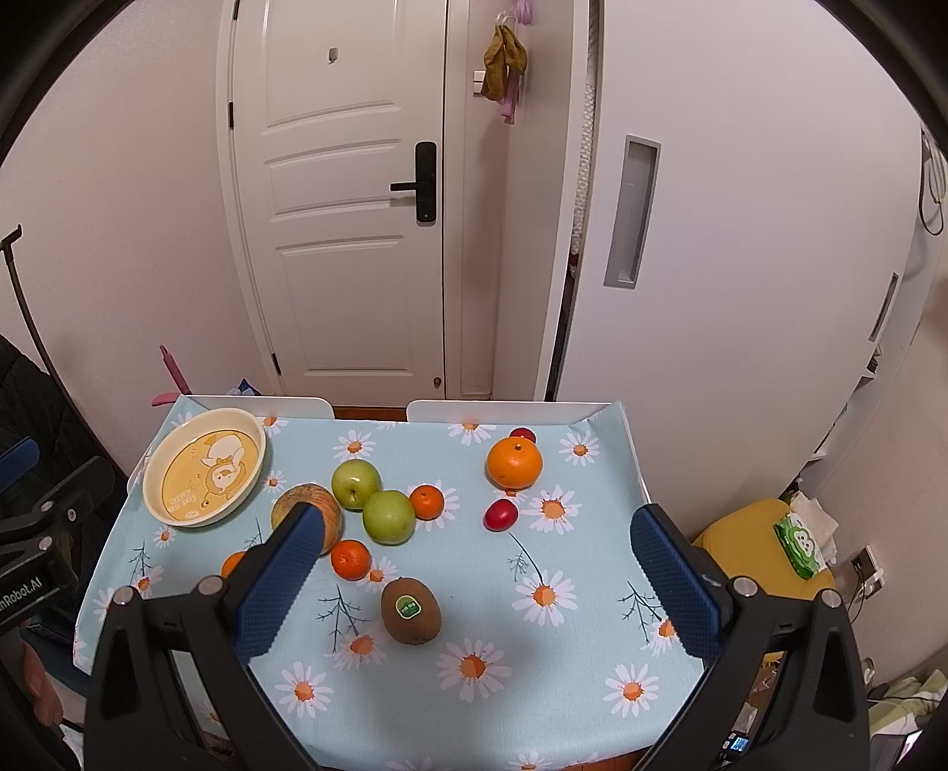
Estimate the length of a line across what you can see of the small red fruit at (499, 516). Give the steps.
Physical size ≈ 3.6 cm
Edges: (488, 528), (513, 503)
Apparent size = √((513 - 488)² + (528 - 503)²) = 35 px
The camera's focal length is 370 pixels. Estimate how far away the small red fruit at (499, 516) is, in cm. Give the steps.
Depth = focal length · physical size / apparent size = 370 · 3.6 / 35 = 38.1 cm
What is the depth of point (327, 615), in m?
0.278
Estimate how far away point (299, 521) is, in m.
0.092
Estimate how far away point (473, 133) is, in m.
0.892
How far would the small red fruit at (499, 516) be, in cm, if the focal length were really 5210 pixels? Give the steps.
Depth = focal length · physical size / apparent size = 5210 · 3.6 / 35 = 535.9 cm
